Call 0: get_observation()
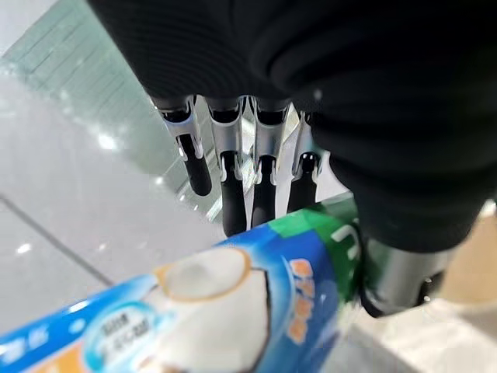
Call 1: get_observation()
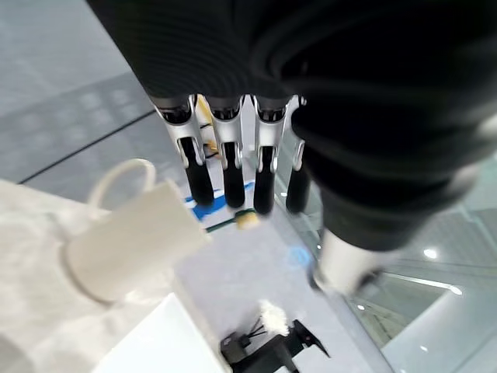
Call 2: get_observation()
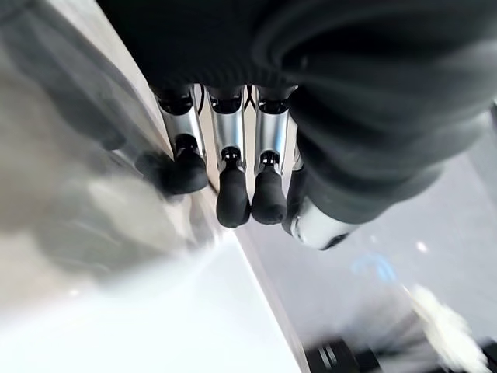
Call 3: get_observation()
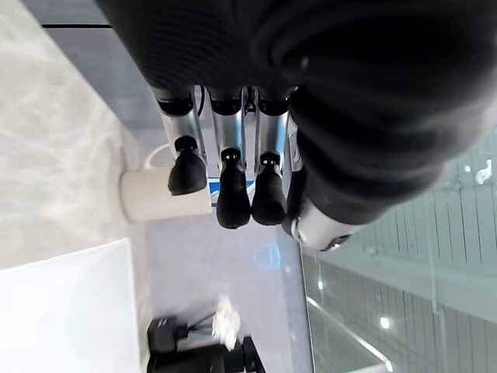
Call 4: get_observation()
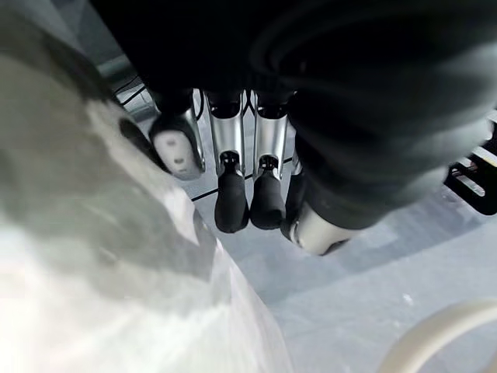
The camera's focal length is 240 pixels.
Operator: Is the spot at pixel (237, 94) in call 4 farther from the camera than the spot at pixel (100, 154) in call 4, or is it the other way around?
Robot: spot at pixel (237, 94) in call 4
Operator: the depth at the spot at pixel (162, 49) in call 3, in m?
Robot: 0.065
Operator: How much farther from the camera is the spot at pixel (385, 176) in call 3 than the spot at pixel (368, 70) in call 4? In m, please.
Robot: 0.022
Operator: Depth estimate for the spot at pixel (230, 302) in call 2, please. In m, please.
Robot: 0.137
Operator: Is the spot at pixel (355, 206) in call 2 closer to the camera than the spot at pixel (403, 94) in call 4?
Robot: No.
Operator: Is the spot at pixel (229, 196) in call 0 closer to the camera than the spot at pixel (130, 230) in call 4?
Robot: No.
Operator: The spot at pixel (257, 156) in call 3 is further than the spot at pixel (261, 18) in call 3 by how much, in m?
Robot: 0.102
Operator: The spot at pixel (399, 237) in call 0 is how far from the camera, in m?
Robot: 0.066
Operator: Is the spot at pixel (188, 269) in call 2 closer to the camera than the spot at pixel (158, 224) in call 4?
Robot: No.
